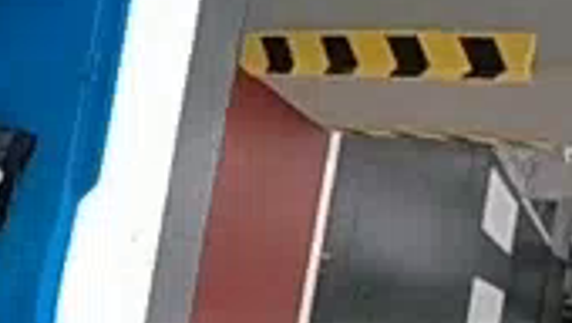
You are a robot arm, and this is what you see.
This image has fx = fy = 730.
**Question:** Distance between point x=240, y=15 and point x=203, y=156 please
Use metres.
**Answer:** About 0.433 metres.

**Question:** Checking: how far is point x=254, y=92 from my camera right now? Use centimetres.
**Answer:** About 248.4 centimetres.

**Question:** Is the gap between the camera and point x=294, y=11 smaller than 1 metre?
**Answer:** No.

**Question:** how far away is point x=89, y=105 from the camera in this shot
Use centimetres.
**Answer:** About 34.9 centimetres.

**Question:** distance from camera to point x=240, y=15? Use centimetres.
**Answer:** About 221.8 centimetres.

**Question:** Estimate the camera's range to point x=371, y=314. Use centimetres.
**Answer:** About 391.9 centimetres.

